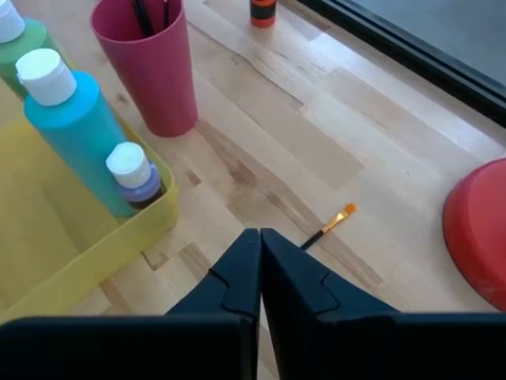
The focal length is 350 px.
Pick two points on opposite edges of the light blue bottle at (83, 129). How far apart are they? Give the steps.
Physical size: about 4.7 cm
Edge pixels: (57, 152), (109, 108)
Apparent size = sqrt((109 - 57)^2 + (152 - 108)^2) = 68 px
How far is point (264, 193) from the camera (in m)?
0.330
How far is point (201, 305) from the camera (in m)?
0.062
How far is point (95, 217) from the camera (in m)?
0.330
